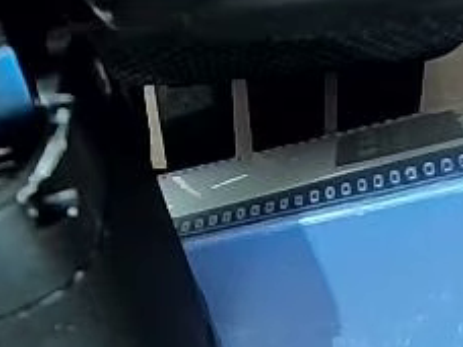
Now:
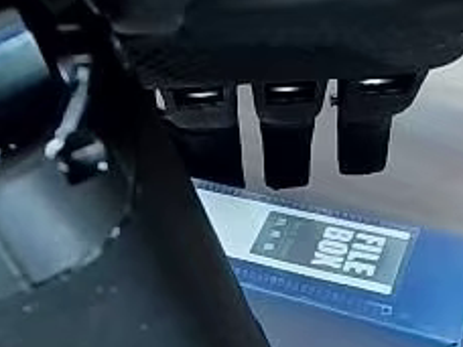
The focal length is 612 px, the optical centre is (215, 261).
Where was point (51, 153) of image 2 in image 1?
moved
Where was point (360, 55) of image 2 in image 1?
on the gripper
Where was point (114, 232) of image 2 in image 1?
moved
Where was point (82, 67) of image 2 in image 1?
on the gripper
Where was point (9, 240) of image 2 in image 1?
moved
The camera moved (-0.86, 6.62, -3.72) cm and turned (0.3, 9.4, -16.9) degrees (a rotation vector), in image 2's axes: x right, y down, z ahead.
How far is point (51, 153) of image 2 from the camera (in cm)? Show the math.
Match in image 1: it moved, so can't triangulate
Depth ~ 5.4 cm
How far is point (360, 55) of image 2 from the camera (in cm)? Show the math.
Match in image 1: it moves with the camera, so can't triangulate
Depth ~ 7.3 cm
